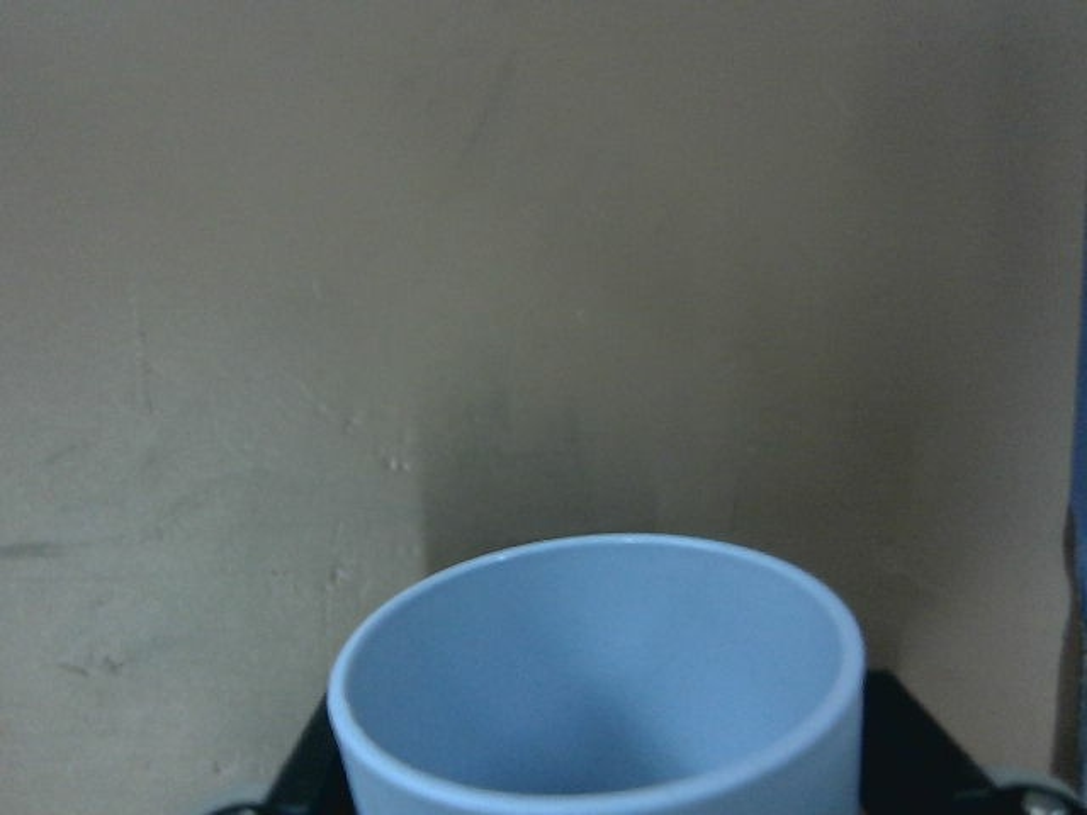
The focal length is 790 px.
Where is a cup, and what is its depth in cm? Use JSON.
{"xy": [595, 674], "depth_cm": 15.6}
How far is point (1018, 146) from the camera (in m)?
0.16
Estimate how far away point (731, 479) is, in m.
0.16
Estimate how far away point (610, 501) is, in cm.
16.2
